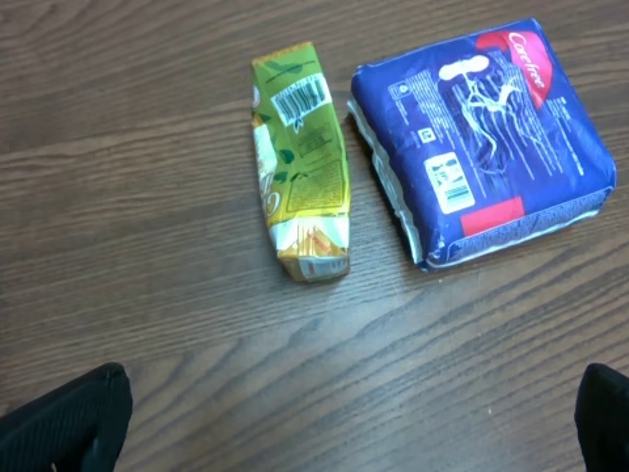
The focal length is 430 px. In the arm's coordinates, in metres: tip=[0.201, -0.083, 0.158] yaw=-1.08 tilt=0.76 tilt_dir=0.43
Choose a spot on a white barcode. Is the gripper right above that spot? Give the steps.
White barcode: pixel (444, 171)
Going straight down, the gripper lands at: (326, 377)
Gap right in the picture ≈ 0.063 m
Gap up in the picture ≈ 0.111 m
Picture right, in the arm's axes = (cos(yaw), sin(yaw)) = (cos(-1.08), sin(-1.08)) = (0.471, -0.882)
Picture up, in the arm's axes = (-sin(yaw), cos(yaw)) = (0.882, 0.471)
Move = gap right × picture right + gap up × picture up = 0.063 × (0.471, -0.882) + 0.111 × (0.882, 0.471) = (0.128, -0.003) m
Goal = tip + move = (0.201, -0.083) + (0.128, -0.003) = (0.329, -0.086) m
Length of the move = √(0.128² + (-0.003)²) = 0.128 m
Lined up (within 0.02 m)? 0.128 ≥ 0.02, so no
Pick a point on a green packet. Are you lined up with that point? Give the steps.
Green packet: pixel (299, 143)
Going straight down, the gripper lands at: (326, 377)
Gap right in the picture ≈ -0.019 m
Gap up in the picture ≈ 0.126 m
Picture right, in the arm's axes = (cos(yaw), sin(yaw)) = (cos(-1.08), sin(-1.08)) = (0.471, -0.882)
Picture up, in the arm's axes = (-sin(yaw), cos(yaw)) = (0.882, 0.471)
Move = gap right × picture right + gap up × picture up = -0.019 × (0.471, -0.882) + 0.126 × (0.882, 0.471) = (0.102, 0.076) m
Goal = tip + move = (0.201, -0.083) + (0.102, 0.076) = (0.303, -0.007) m
Length of the move = √(0.102² + 0.076²) = 0.127 m
Lined up (within 0.02 m)? 0.127 ≥ 0.02, so no
